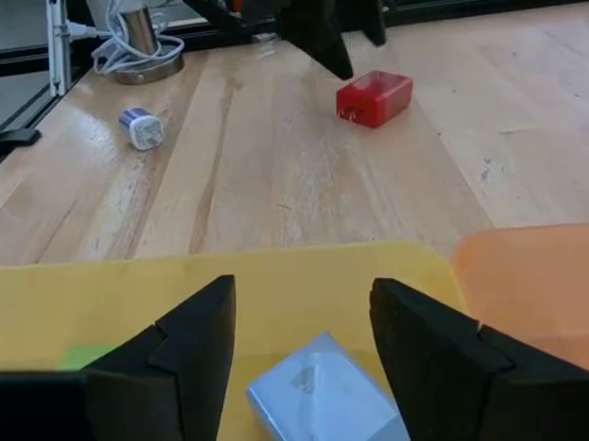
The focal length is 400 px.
The z-distance from the camera to the light-blue block near (327, 386) is 16.2 centimeters.
Measured from the camera, the surface at (338, 72) is 34.8 centimeters away.
The z-distance from the camera to the surface at (117, 173) is 33.9 centimeters.
